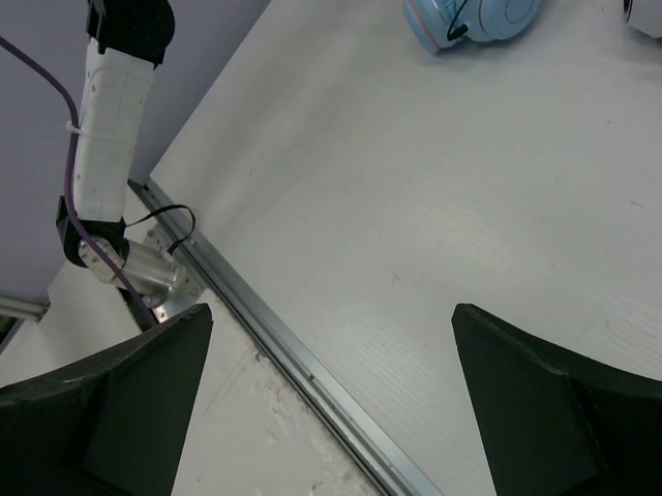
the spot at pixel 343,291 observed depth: 43 cm
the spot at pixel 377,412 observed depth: 37 cm
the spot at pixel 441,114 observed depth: 45 cm
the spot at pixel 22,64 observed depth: 61 cm
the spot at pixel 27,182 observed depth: 69 cm
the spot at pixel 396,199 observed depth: 44 cm
